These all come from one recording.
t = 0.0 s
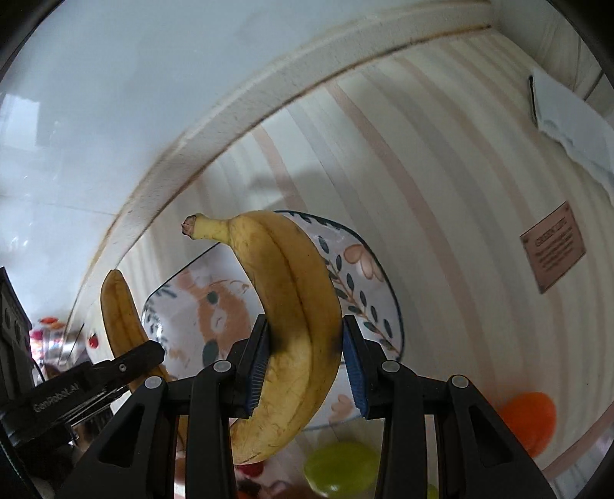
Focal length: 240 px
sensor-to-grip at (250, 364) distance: 7.8 cm
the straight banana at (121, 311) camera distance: 13.9 cm
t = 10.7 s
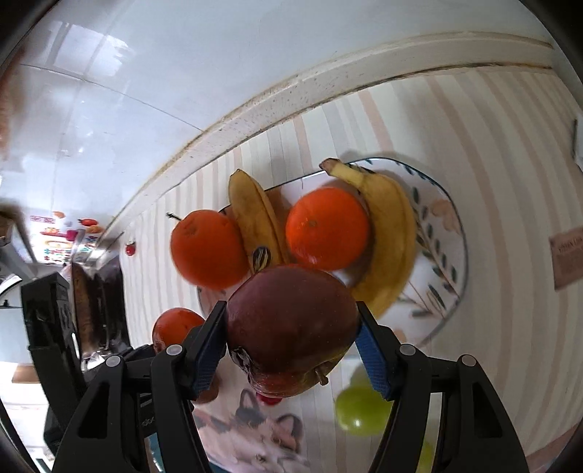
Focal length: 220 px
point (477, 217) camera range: 14.0 cm
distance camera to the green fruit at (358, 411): 13.3 cm
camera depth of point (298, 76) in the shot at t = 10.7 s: 19.1 cm
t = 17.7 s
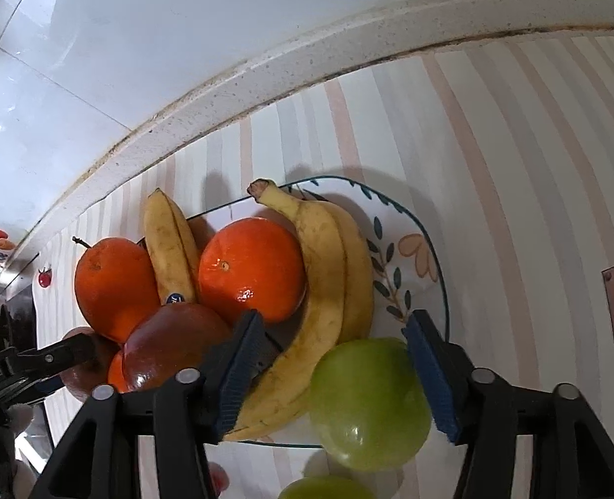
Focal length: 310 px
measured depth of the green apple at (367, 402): 9.9 cm
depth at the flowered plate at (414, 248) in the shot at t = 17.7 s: 15.2 cm
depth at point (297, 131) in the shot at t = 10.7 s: 23.7 cm
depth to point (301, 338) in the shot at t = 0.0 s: 9.6 cm
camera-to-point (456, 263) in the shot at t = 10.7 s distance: 13.0 cm
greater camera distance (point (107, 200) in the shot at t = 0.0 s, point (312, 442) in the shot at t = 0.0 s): Point (107, 200) in the shot at t = 0.0 s
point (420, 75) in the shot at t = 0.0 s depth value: 14.8 cm
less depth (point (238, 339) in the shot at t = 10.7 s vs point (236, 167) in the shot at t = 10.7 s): Point (238, 339) in the shot at t = 10.7 s
